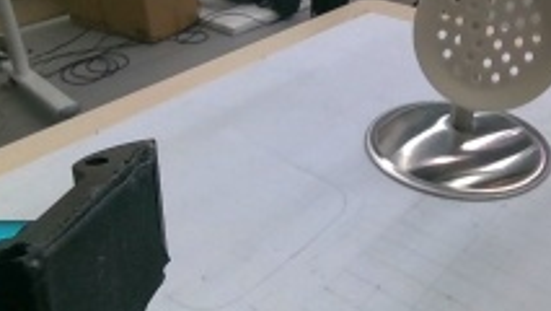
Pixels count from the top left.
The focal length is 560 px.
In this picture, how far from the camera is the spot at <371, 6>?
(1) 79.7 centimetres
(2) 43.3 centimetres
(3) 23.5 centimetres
1
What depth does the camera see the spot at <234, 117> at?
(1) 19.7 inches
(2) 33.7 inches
1
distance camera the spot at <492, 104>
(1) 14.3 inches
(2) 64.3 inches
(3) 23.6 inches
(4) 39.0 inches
1
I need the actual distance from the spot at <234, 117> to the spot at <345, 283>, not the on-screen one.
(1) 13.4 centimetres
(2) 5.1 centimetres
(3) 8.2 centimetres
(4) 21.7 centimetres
4
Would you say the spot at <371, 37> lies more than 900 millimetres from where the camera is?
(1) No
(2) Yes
1
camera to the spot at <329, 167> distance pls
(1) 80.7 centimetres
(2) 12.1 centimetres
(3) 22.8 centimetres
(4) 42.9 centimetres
4
